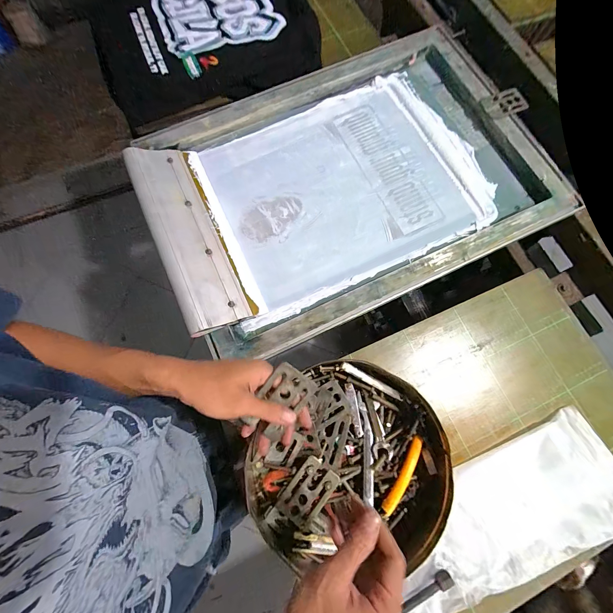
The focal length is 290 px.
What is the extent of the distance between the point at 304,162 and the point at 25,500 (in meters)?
0.578

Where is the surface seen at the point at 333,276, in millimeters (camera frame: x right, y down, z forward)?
(48, -52, 507)

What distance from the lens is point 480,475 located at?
435 millimetres

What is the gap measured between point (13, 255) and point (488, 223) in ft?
2.333

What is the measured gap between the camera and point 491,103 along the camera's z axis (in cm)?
55.2

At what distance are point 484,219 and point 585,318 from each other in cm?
27.3

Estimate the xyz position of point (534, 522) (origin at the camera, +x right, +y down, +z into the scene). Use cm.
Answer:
(32.9, 31.3, 42.2)

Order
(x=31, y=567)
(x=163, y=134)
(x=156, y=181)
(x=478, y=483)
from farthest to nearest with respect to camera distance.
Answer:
(x=163, y=134) > (x=156, y=181) > (x=478, y=483) > (x=31, y=567)

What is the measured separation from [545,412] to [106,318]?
2.310 ft

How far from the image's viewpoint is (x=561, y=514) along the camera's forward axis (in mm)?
422

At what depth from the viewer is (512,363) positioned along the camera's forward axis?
48.9cm

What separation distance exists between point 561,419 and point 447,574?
28.0cm

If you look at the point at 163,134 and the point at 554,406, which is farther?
the point at 163,134

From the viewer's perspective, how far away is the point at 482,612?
0.395 metres

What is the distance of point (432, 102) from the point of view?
1.944ft

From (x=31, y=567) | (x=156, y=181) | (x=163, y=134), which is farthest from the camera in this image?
(x=163, y=134)

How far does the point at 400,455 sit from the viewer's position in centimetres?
41.4

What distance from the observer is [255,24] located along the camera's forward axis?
671 millimetres

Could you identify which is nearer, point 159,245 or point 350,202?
point 159,245

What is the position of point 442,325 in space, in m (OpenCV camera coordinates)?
(0.233, 0.033, 0.500)

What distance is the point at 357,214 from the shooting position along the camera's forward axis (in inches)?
21.16

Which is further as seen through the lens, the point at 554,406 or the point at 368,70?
the point at 368,70

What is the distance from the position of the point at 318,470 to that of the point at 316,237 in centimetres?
37.6
